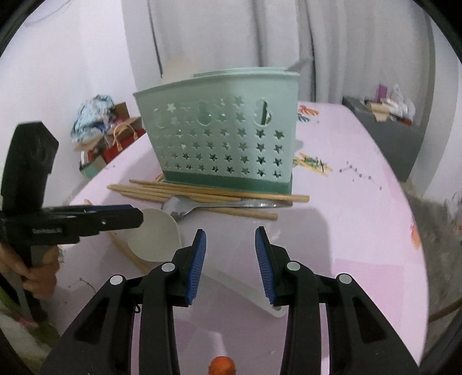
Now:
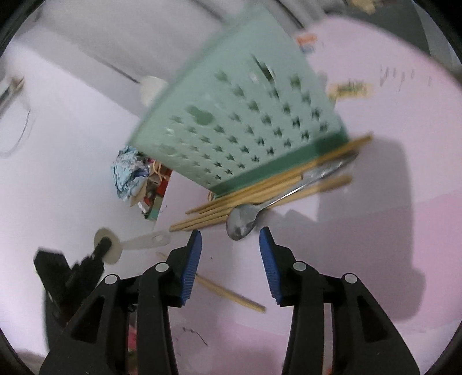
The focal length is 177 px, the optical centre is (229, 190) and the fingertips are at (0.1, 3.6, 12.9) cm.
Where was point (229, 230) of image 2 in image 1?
[164, 211]
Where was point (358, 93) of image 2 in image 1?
[317, 169]
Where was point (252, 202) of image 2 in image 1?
[193, 199]
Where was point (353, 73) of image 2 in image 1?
[323, 154]
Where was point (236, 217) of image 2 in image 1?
[174, 203]
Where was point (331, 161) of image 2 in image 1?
[268, 201]
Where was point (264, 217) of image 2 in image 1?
[197, 214]
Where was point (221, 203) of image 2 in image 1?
[166, 188]
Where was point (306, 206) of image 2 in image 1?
[234, 222]
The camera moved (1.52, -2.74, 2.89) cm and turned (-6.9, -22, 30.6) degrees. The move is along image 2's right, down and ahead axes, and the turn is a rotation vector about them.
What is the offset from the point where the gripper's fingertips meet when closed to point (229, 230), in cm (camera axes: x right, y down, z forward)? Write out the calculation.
Same point in image 1: (164, 211)
Lens distortion: small
Without the rotation = (164, 211) rotated by (6.9, 22, -30.6) degrees = (245, 201)
Shift in y = 201 − 230 = -29 px
Pixels from centre = 201 − 190 = 11 px
Depth = (focal length × move down − pixels from centre × move ahead) / shift = (177 × (-2.74) − 11 × 2.89) / (-29) = (-484.98 − 31.79) / (-29) = -516.77 / (-29) = 17.8 cm
Right of the camera = (x − centre x) × depth / focal length = (229 − 229) × 17.8 / 177 = 0.0 cm
Down from the camera = (y − centre y) × depth / focal length = (230 − 190) × 17.8 / 177 = 4.0 cm
From the fingertips = (right, down, depth) − fingertips = (0.0, 4.0, 17.8) − (0.1, 3.6, 12.9) = (-0.1, 0.4, 4.9) cm
Would closing now pinch that exact spot? no
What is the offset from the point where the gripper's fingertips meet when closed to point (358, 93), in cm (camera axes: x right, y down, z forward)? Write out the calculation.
Same point in image 1: (317, 169)
Lens distortion: too large to triangulate
Depth ≈ 14.2 cm
Right of the camera ≈ 15.1 cm
Down from the camera ≈ -11.3 cm
From the fingertips = (right, down, depth) − fingertips = (15.1, -11.3, 14.2) − (0.1, 3.6, 12.9) = (15.0, -14.9, 1.3) cm
Would closing now pinch that exact spot? no
